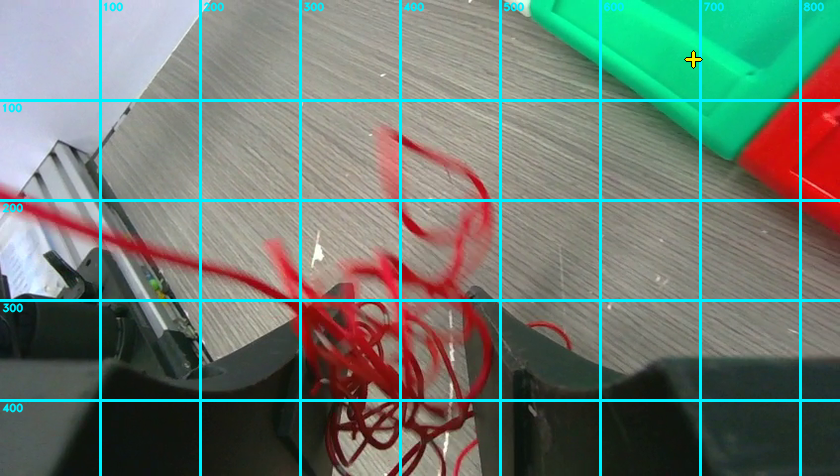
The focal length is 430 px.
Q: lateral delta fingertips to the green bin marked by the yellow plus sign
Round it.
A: 0.11 metres right
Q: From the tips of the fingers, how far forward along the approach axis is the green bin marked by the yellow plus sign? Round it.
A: 0.07 metres
